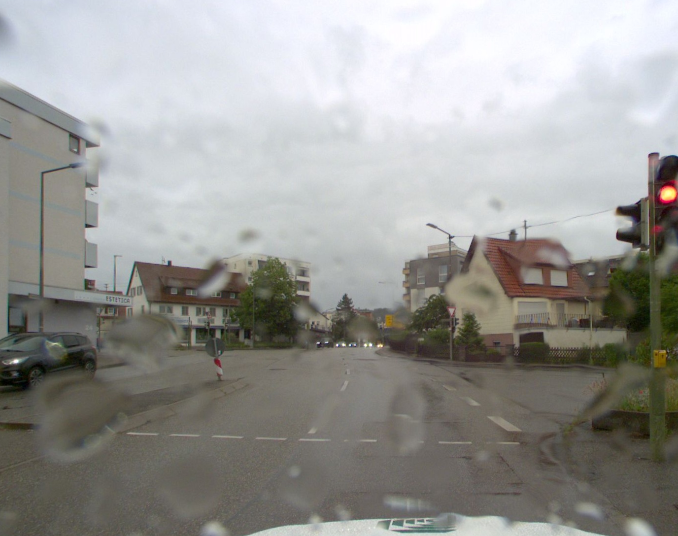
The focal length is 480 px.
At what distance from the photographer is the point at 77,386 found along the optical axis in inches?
607

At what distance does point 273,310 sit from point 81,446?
69.2 metres

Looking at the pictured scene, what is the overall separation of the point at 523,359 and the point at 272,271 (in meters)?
55.4

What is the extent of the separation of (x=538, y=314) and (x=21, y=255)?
31934 millimetres

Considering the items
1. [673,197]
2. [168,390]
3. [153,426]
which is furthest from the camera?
[168,390]

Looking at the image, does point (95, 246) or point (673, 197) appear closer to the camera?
point (673, 197)

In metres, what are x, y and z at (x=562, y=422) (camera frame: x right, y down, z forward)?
(3.51, 2.38, 6.83)

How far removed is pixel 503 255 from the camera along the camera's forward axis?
34430 mm

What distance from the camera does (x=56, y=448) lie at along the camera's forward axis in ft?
22.4

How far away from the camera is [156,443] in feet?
23.2

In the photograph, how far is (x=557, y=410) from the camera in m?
9.47

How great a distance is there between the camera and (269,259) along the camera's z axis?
255 feet

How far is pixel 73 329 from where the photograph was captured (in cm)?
3323

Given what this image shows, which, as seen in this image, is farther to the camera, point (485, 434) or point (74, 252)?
point (74, 252)

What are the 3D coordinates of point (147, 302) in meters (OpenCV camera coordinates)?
(-26.91, 5.40, 73.79)

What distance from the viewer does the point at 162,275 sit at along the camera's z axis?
79257 mm

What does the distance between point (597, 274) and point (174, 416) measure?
53.4 meters

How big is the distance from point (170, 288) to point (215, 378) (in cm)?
6535

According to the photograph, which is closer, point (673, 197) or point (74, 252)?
point (673, 197)

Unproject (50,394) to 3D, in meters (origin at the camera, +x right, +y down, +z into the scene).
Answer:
(-7.51, 3.40, 13.60)

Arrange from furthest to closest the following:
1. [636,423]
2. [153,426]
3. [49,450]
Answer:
[153,426]
[49,450]
[636,423]

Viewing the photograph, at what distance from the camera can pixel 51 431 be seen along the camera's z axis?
7.90m

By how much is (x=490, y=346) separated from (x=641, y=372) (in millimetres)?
26781
